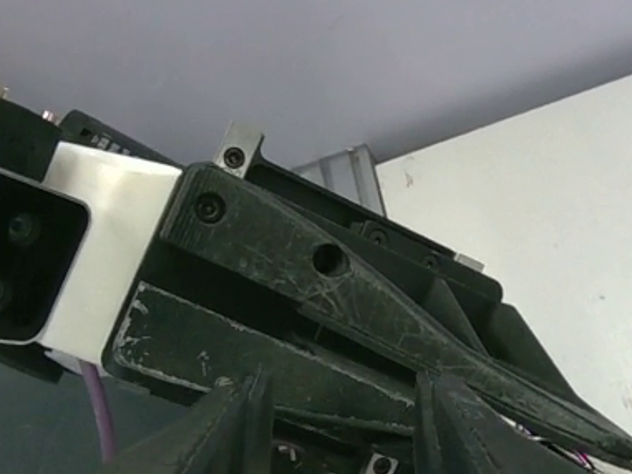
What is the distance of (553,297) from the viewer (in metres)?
0.56

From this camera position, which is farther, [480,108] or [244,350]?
[480,108]

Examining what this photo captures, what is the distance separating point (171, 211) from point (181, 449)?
0.09m

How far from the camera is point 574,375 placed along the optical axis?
522 mm

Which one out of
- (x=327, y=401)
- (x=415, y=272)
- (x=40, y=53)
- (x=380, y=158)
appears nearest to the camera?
(x=327, y=401)

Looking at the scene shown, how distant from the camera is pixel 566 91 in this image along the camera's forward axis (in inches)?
26.52

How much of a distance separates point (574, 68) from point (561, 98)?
0.04 metres

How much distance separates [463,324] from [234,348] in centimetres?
5.9

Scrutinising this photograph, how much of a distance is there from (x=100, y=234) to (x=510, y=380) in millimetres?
114

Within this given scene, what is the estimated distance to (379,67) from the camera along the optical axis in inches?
24.38

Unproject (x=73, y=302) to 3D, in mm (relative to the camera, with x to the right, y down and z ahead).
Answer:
(-65, 18, 197)

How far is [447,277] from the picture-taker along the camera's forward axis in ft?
0.68

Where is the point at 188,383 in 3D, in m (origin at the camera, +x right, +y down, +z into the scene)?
(-0.031, 0.036, 0.177)

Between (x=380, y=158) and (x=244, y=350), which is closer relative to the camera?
(x=244, y=350)

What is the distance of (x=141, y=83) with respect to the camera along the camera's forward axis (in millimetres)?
600

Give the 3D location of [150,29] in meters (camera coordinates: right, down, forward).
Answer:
(-0.123, -0.155, 0.559)

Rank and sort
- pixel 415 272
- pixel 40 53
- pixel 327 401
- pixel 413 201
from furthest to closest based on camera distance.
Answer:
pixel 413 201
pixel 40 53
pixel 415 272
pixel 327 401

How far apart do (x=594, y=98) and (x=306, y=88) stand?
257 mm

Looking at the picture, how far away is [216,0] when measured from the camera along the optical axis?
546 mm

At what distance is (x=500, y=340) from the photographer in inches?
7.93

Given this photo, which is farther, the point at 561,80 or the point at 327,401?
the point at 561,80

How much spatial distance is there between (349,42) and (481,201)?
176 millimetres

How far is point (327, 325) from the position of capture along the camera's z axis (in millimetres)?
171
